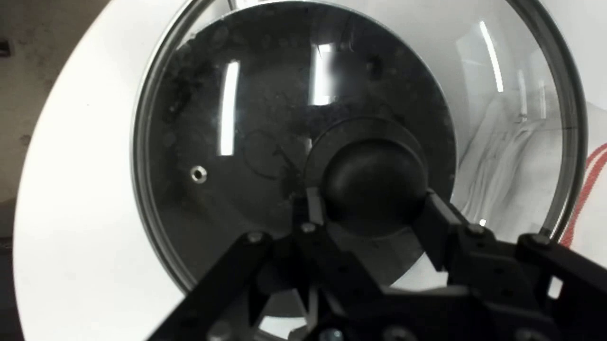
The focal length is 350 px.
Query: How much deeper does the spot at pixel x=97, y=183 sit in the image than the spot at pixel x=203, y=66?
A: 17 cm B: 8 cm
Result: A
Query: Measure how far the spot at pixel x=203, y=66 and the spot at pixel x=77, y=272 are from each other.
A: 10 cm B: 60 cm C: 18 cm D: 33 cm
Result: D
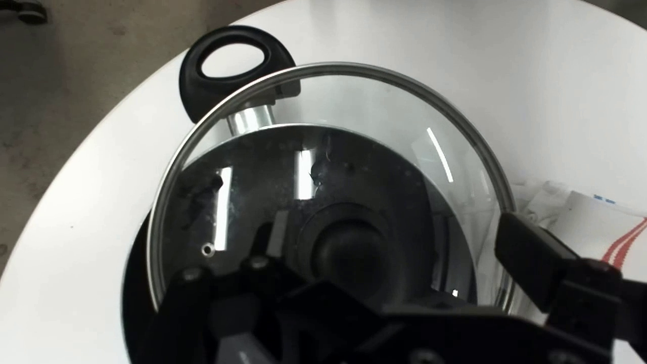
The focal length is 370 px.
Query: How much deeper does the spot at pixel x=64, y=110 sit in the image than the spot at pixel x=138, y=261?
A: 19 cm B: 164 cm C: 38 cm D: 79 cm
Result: D
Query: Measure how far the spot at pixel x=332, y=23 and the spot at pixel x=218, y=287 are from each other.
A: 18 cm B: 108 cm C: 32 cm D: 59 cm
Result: C
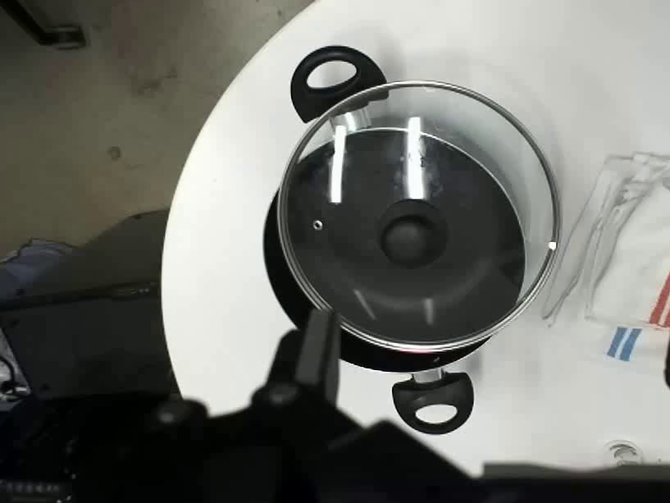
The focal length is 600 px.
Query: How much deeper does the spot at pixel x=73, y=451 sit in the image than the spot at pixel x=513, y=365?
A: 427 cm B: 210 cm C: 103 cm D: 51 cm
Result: D
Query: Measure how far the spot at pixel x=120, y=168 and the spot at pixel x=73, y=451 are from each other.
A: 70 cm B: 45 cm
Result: A
